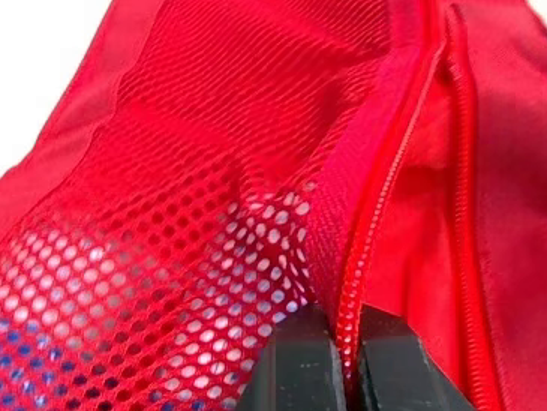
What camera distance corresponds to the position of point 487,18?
0.188 m

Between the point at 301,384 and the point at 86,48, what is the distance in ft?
0.714

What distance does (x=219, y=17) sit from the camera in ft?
0.653

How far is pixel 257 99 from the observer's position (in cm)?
16.1

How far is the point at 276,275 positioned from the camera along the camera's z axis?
11.1 centimetres

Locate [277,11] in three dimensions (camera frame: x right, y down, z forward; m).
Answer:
(0.002, -0.061, 0.193)

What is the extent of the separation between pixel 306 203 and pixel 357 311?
40 millimetres

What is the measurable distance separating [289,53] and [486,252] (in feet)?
0.271

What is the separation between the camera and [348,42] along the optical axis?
170mm

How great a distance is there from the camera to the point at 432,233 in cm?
12.7

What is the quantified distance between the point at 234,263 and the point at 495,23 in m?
0.127

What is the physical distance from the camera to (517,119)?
151 mm

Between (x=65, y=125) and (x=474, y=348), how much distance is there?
0.484 feet

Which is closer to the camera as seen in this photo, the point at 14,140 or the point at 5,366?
the point at 5,366

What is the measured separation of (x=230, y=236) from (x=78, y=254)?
0.103 ft

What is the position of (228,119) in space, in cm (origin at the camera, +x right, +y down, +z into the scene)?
(-1.2, -2.2, 15.7)

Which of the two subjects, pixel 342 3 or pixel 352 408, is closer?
pixel 352 408

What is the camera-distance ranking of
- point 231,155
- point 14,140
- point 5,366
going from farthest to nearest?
point 14,140, point 231,155, point 5,366

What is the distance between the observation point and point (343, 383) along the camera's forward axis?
2.71 inches

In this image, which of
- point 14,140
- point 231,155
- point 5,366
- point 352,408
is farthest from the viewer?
point 14,140

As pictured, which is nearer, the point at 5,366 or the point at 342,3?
the point at 5,366

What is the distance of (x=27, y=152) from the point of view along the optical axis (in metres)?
0.199

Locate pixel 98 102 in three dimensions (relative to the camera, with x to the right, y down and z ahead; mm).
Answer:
(-55, -32, 187)
